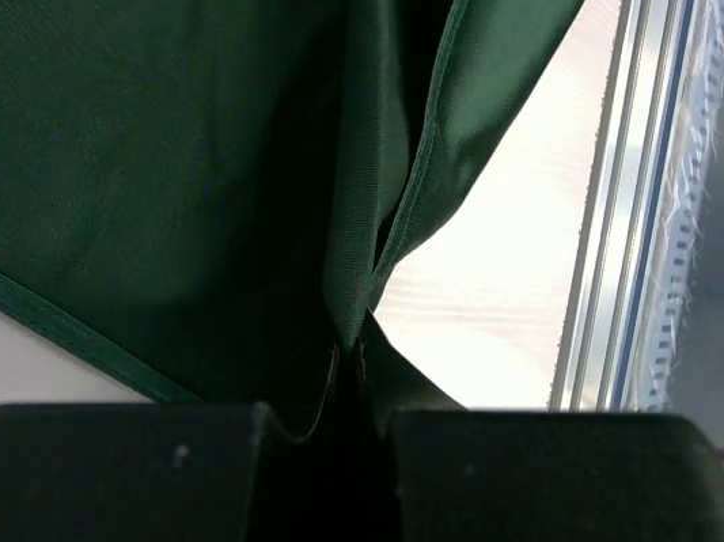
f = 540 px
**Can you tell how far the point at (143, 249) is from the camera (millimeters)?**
Roughly 146 millimeters.

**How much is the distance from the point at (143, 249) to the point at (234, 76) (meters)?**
Roughly 0.056 meters.

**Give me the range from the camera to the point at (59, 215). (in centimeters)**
Roughly 13.2 centimeters.

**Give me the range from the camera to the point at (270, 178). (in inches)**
Roughly 6.5 inches.

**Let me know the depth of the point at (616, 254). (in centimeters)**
Roughly 30.9 centimeters.

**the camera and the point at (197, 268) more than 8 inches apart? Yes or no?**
No.

